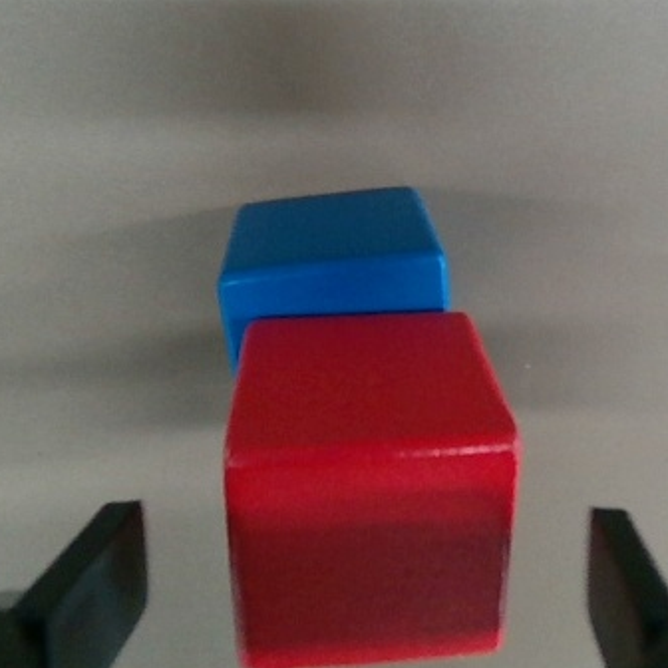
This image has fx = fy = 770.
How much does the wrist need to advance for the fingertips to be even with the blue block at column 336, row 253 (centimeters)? 1.5 cm
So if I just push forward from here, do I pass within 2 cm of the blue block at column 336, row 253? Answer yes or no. No
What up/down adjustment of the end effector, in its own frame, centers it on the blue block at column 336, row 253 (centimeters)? Up by 5.7 cm
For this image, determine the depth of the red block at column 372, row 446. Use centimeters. 12.5 cm
